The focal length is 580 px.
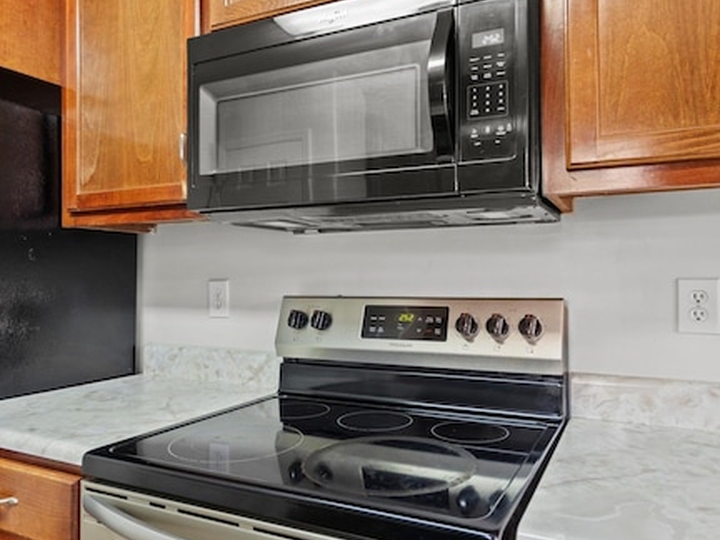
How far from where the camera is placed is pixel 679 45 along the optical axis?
920 millimetres

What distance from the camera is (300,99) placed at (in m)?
1.19

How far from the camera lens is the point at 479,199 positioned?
104cm

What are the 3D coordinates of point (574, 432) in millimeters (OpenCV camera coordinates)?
(432, 327, 1166)

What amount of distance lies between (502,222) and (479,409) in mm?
427

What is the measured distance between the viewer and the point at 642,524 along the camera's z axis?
744mm

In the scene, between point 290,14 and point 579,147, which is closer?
point 579,147

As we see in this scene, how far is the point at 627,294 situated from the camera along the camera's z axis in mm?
1230

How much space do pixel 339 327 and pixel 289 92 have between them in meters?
0.59

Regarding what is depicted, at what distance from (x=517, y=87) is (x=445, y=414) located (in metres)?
0.73

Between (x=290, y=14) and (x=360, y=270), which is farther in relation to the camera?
(x=360, y=270)

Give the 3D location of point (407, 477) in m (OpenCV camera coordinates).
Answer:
(0.08, 0.33, 0.94)

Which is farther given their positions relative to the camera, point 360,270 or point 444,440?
point 360,270

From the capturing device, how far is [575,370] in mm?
1279

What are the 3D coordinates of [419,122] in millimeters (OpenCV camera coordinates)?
(110, -273, 1067)

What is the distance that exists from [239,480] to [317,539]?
0.16m

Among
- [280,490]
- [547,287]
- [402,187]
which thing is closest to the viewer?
[280,490]

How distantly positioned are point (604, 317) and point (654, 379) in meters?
0.16

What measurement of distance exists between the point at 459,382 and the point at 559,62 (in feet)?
2.33

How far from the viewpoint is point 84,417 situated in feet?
4.36

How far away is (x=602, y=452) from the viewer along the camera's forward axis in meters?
1.03

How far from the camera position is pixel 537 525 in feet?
2.46

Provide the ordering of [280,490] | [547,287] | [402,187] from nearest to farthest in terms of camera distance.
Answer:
[280,490] → [402,187] → [547,287]
